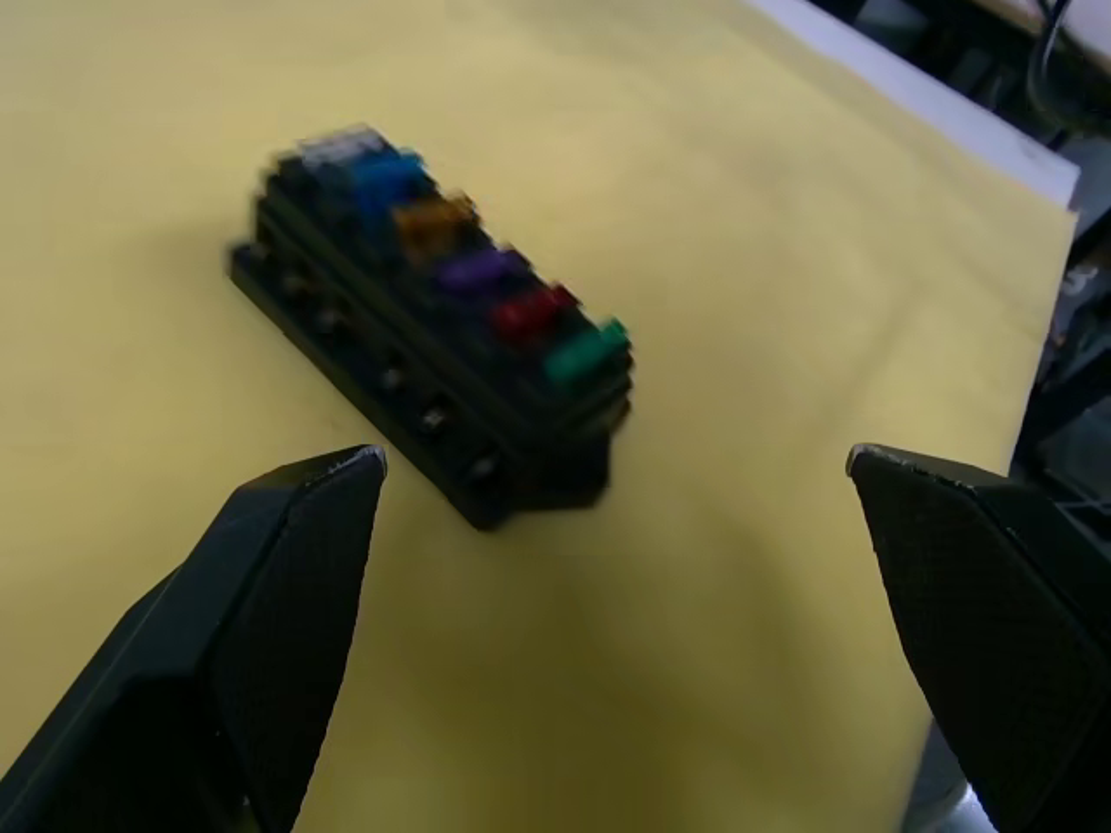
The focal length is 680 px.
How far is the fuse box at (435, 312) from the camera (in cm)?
16.5
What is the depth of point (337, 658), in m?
0.082
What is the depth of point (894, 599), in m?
0.090
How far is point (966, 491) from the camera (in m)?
0.075
